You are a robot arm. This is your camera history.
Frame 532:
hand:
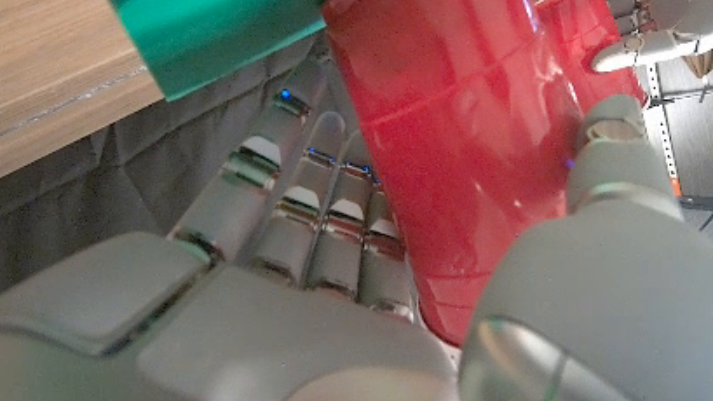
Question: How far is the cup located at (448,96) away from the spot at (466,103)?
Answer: Approximately 0.005 metres.

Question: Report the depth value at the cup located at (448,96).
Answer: I'd estimate 0.096 metres.

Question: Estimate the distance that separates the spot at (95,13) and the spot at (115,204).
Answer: About 0.495 metres apart.

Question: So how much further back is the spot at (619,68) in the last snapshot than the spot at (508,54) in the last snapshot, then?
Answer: Roughly 0.234 metres farther from the camera.

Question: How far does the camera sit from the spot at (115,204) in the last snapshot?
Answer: Roughly 0.677 metres from the viewpoint.

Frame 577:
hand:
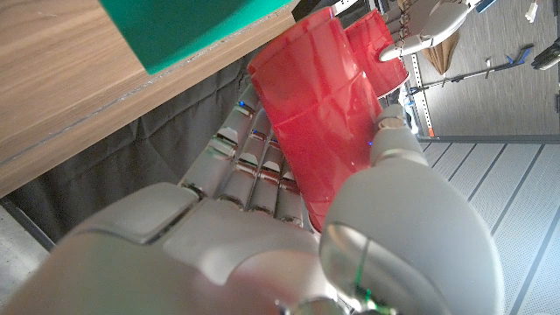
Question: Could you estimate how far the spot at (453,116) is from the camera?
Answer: Its depth is about 1.936 metres.

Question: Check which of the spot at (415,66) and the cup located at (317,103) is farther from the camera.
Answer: The more distant is the spot at (415,66).

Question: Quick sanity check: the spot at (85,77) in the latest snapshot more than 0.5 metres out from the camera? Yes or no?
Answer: no

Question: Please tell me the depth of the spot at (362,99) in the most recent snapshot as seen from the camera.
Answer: Its depth is about 0.098 metres.

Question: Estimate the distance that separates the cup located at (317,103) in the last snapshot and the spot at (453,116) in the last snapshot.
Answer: Roughly 2.523 metres in a straight line.

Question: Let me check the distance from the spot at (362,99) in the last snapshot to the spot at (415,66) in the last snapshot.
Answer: Just about 2.406 metres.

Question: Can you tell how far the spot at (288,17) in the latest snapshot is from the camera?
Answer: Roughly 0.638 metres.

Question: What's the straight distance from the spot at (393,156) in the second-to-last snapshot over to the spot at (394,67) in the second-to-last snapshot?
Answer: It comes to 0.022 metres.

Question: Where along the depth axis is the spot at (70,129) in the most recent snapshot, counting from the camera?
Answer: Somewhere near 0.385 metres.

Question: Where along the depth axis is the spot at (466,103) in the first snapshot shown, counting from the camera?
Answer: Its depth is about 0.096 metres.

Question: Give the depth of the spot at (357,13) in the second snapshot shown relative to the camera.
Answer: It's about 1.011 metres away.

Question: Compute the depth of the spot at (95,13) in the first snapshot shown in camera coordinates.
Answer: It's 0.258 metres away.

